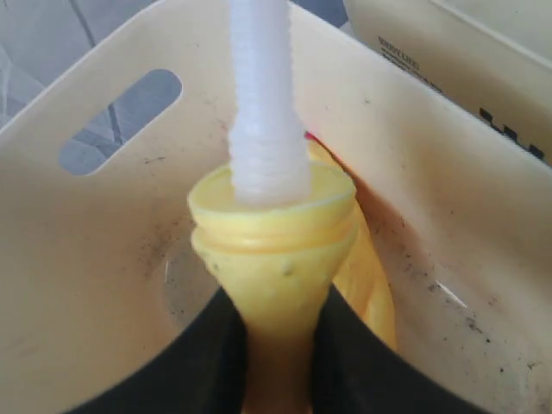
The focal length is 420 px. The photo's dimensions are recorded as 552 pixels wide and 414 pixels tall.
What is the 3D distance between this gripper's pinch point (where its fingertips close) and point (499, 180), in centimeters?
7.7

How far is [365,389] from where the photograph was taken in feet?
0.21

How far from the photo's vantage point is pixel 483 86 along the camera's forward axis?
17.0 cm

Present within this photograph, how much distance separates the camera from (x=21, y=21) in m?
0.34

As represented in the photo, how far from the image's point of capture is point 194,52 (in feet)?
0.73

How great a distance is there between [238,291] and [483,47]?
0.13 m

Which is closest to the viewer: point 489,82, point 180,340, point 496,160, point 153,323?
point 180,340

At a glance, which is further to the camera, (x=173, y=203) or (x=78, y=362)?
(x=173, y=203)

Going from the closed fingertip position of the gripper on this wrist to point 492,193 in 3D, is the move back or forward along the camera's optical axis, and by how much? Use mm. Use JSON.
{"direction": "forward", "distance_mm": 22}

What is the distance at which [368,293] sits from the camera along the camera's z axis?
0.701 feet

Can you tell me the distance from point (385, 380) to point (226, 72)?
19.5 centimetres

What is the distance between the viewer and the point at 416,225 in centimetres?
22.3

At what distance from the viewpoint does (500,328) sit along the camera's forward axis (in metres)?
0.22

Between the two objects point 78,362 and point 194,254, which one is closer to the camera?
point 78,362

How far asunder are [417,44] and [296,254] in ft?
0.46

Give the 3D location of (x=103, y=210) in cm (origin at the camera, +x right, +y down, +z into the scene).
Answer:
(-9.8, 1.3, 24.3)

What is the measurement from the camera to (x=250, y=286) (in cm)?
9.3

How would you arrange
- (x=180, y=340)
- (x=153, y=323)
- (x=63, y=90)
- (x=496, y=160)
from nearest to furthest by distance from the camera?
(x=180, y=340) → (x=496, y=160) → (x=63, y=90) → (x=153, y=323)

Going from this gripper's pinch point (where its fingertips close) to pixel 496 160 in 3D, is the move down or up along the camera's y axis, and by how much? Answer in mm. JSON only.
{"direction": "up", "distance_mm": 40}

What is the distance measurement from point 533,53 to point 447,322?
15.1 cm

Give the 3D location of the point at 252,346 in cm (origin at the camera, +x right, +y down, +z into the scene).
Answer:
(-0.5, 3.5, 9.5)

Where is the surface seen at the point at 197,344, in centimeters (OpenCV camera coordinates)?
(-1.4, 2.9, 7.9)

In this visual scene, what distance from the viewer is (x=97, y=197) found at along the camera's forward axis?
23.8 centimetres

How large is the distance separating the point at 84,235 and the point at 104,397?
0.625 ft

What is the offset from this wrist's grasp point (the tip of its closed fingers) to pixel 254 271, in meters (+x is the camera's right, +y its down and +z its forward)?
(-0.006, -0.014, -0.028)

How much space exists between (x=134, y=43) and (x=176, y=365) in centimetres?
17.4

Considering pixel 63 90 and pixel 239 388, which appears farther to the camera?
pixel 63 90
